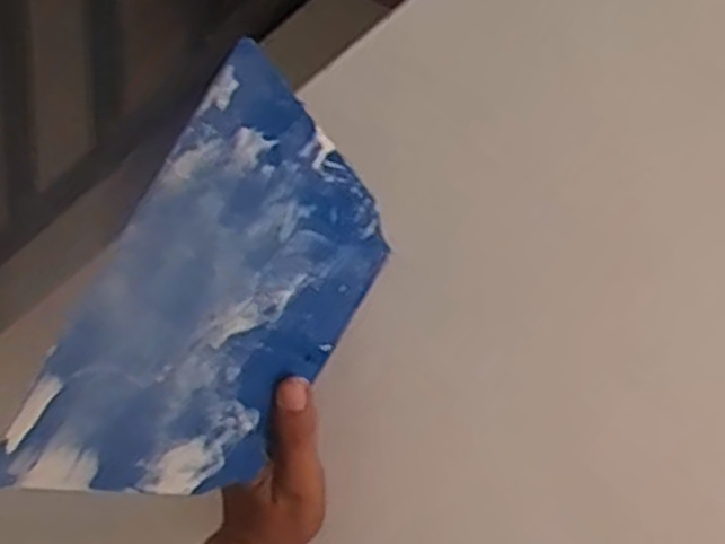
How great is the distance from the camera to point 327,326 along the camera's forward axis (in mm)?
475

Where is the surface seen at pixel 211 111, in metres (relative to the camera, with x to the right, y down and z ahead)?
(-0.065, -0.069, 0.386)

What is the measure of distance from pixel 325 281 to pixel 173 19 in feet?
2.135

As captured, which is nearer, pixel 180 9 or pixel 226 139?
pixel 226 139

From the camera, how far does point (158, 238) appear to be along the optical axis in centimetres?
38.7

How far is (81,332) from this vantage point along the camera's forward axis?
1.236ft

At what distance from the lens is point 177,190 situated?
1.272 feet

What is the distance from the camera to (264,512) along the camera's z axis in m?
0.485

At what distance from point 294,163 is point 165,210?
2.76 inches

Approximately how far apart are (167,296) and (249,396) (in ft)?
0.273

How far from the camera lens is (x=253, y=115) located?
399 millimetres

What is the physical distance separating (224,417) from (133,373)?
6.4cm

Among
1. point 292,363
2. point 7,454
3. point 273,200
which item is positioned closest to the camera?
point 7,454

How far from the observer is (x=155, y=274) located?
0.392m

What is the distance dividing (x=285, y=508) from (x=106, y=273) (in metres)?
0.181

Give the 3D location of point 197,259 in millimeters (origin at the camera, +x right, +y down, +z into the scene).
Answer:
(-74, -6, 404)

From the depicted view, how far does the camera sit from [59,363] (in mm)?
376

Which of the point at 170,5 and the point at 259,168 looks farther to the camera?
the point at 170,5

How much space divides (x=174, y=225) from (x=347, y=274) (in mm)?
111

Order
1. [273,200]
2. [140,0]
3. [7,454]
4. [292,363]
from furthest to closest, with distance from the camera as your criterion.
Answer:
1. [140,0]
2. [292,363]
3. [273,200]
4. [7,454]

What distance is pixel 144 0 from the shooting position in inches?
37.54

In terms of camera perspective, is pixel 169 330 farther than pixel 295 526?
No

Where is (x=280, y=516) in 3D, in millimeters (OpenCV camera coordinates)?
(-45, 133, 489)
